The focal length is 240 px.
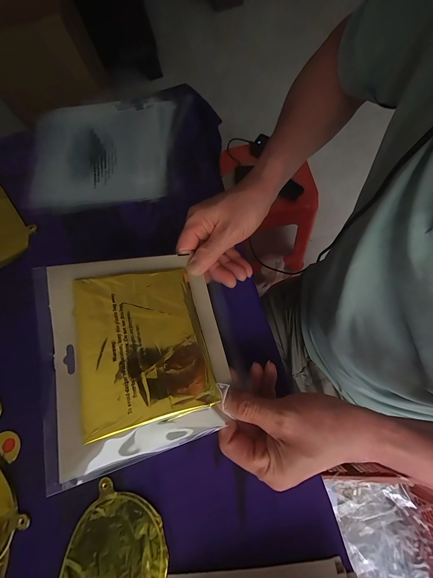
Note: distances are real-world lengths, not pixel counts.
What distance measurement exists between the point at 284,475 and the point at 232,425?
0.191 feet

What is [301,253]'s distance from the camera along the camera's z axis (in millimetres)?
1056

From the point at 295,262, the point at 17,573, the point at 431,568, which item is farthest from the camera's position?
the point at 295,262

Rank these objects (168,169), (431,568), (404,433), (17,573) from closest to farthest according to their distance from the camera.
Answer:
(404,433) < (17,573) < (168,169) < (431,568)

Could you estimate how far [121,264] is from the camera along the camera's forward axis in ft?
0.895

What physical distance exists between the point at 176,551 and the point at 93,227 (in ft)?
1.375

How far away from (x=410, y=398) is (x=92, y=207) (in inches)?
21.07

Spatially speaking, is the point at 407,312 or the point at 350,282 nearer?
the point at 407,312

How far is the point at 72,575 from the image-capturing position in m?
0.255

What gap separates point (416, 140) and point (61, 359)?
0.386m

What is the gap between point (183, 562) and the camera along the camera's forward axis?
0.250m

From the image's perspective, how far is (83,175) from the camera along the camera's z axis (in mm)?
409

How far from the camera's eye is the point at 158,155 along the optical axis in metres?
0.418

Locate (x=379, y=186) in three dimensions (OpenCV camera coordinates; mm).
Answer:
(190, -119, 284)

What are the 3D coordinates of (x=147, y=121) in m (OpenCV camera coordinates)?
(-0.120, -0.291, 0.423)

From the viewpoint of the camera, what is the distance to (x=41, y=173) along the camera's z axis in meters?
0.421

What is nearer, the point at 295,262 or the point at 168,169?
the point at 168,169

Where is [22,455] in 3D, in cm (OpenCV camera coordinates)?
(-23.3, 20.0, 29.4)

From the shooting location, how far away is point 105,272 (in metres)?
0.264

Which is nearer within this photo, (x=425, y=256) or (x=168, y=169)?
(x=425, y=256)

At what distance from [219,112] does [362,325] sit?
827 mm

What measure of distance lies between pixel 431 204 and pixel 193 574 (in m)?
0.421

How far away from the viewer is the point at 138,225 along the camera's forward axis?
388 mm
